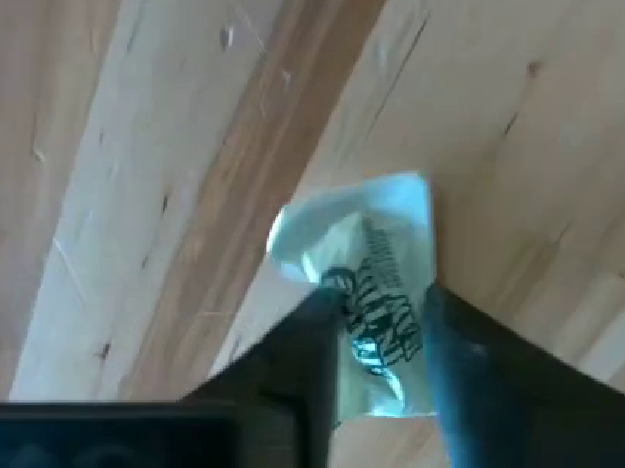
For the point at (x=463, y=37) versus the point at (x=52, y=260), closer to the camera is the point at (x=463, y=37).
As the crow flies, the point at (x=52, y=260) to the point at (x=247, y=202) is 4 cm.
The z-distance from the camera to the point at (x=247, y=202) is 9 cm.
